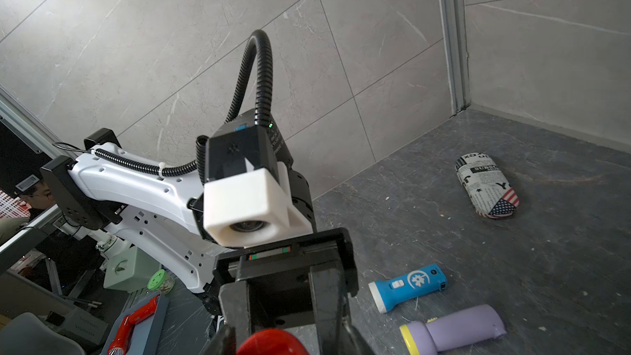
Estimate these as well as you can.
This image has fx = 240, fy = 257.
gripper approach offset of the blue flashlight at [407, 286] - 22.2 cm.
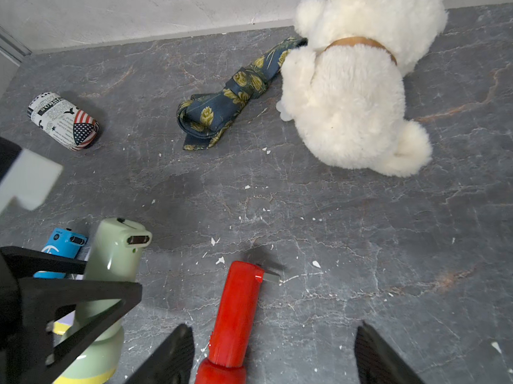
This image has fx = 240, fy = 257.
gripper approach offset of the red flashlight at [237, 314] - 9.3 cm.
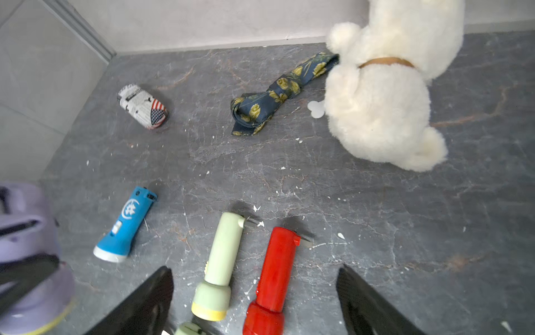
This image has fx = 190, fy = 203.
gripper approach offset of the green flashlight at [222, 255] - 11.2 cm.
